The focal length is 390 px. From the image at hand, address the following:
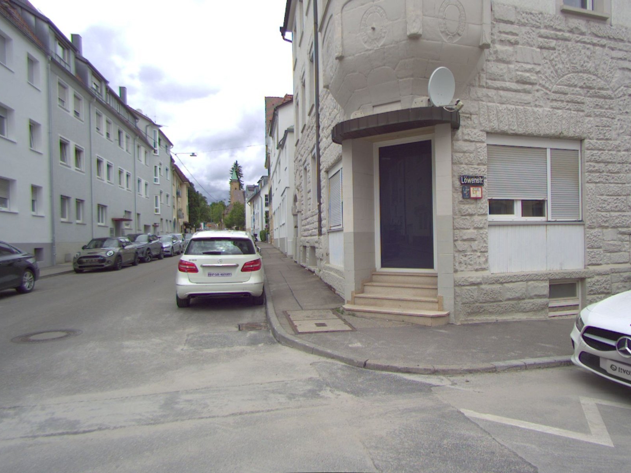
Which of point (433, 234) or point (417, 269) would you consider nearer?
point (433, 234)

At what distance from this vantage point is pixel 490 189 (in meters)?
6.74

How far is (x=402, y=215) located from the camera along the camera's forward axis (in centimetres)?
720

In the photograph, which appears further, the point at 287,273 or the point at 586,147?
the point at 287,273

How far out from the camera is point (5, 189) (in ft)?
53.5

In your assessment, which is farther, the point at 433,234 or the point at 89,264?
the point at 89,264

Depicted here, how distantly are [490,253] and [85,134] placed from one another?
82.0 ft

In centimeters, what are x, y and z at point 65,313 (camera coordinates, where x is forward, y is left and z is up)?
(751, 468, -138)

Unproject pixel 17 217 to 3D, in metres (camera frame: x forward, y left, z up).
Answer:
(16.79, 12.37, 0.75)

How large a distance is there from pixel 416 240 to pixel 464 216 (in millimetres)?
971

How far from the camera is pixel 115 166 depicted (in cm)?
2922

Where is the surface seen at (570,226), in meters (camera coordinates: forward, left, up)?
(7.22, -4.90, 0.17)

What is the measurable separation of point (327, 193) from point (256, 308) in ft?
12.2

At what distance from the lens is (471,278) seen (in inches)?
254

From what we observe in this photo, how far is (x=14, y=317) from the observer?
7.25 meters

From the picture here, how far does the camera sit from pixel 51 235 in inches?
781

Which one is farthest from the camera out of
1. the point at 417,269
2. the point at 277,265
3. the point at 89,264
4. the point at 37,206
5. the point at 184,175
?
the point at 184,175

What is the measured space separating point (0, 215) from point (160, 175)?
2813 cm

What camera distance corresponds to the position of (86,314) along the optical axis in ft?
24.5

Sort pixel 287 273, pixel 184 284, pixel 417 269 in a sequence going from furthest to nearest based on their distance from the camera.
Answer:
pixel 287 273, pixel 184 284, pixel 417 269

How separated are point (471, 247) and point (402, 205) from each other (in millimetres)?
1457

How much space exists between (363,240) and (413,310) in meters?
1.64

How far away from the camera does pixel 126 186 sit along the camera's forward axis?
31.5 m
